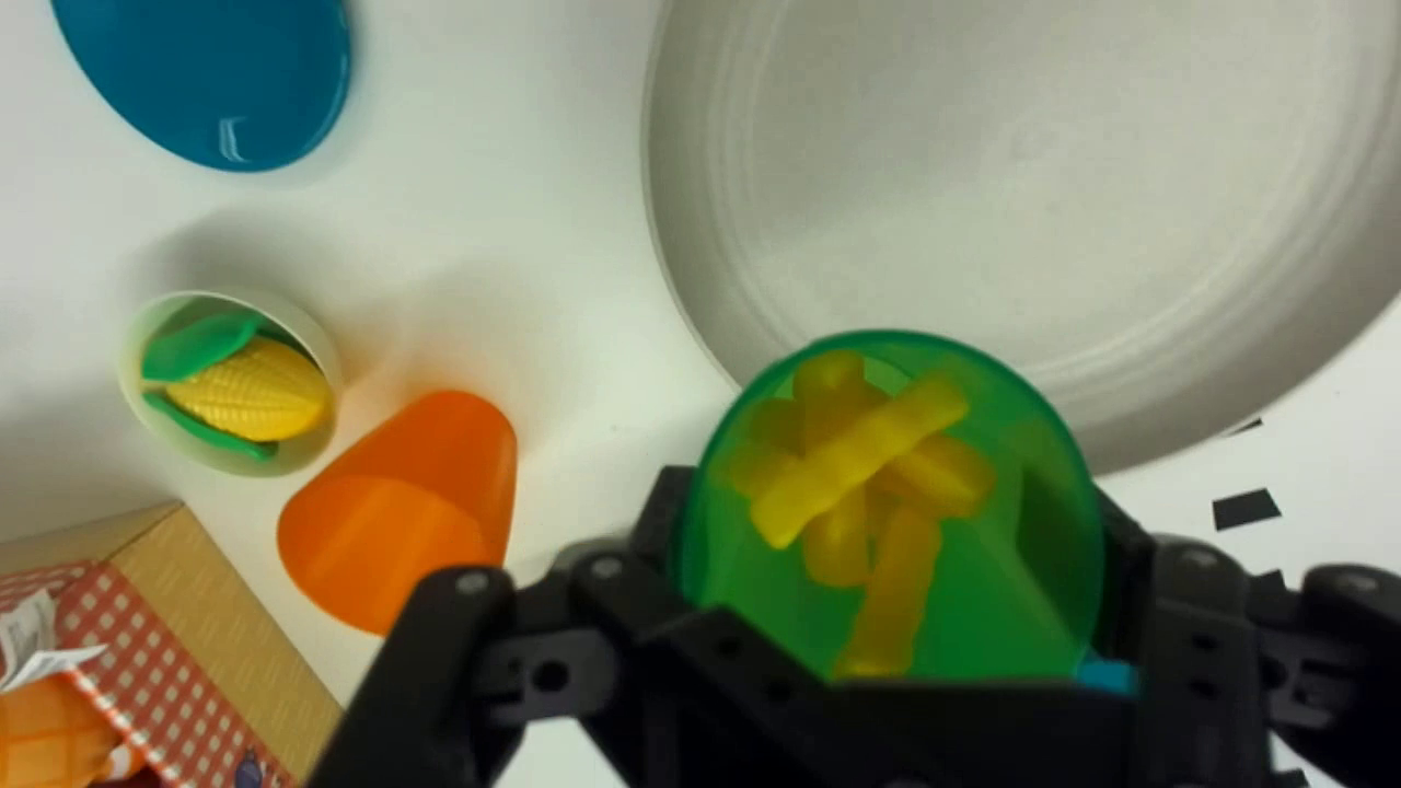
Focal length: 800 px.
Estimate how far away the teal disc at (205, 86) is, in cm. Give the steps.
Real span ≈ 8.9 cm
Endpoints: (93, 86), (348, 86)
Span in the image = 348 − 93 = 255 px
Distance = focal length × real span ÷ span in the image = 800 × 8.9 ÷ 255 = 27.9 cm
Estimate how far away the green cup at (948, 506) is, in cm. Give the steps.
Real span ≈ 6.9 cm
Endpoints: (691, 502), (1097, 509)
Span in the image = √((1097 − 691)² + (509 − 502)²) = 406 px
Distance = focal length × real span ÷ span in the image = 800 × 6.9 ÷ 406 = 13.6 cm
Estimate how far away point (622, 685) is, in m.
0.12
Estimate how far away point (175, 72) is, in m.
0.27
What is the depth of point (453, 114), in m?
0.28
